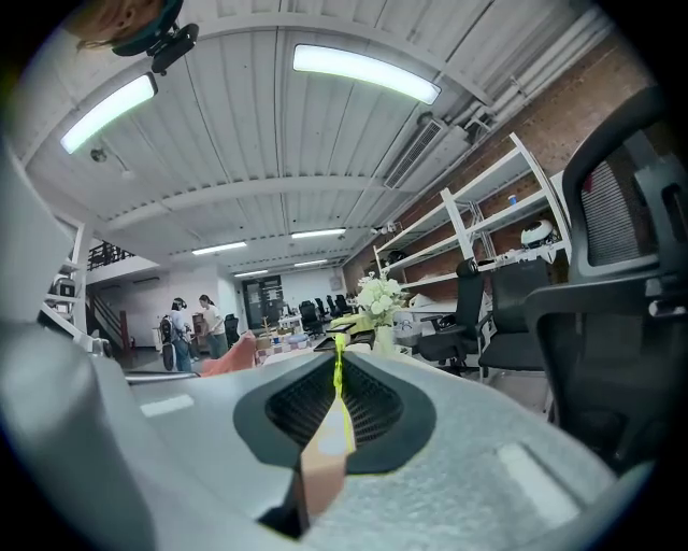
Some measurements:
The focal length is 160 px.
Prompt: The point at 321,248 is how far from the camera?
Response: 212.7 inches

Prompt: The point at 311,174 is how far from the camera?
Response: 88.2 inches

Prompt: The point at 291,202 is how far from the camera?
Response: 111.1 inches

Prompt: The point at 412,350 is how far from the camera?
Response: 82.7 inches

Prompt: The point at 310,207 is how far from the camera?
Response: 121.5 inches

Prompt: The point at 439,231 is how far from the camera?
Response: 99.6 inches

